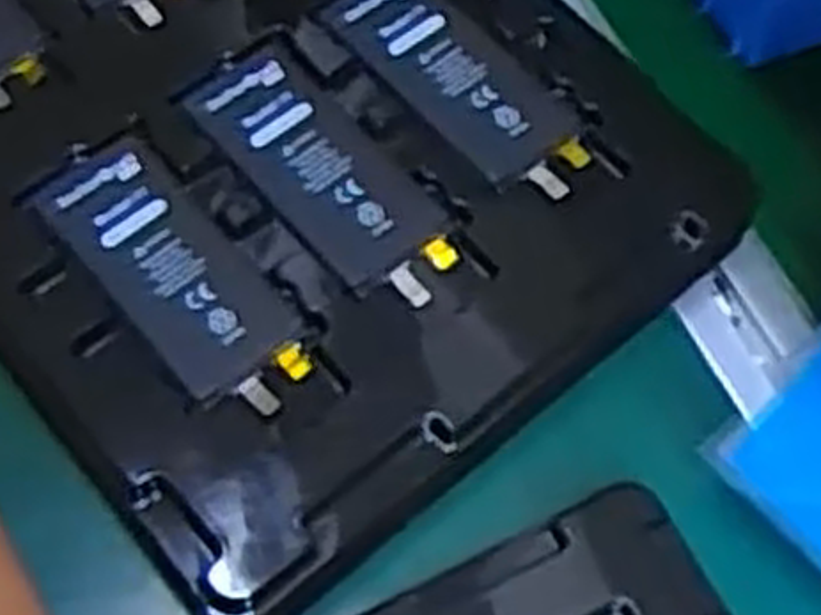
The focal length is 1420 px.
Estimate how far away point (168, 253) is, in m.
0.46
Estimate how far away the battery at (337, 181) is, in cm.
48.7
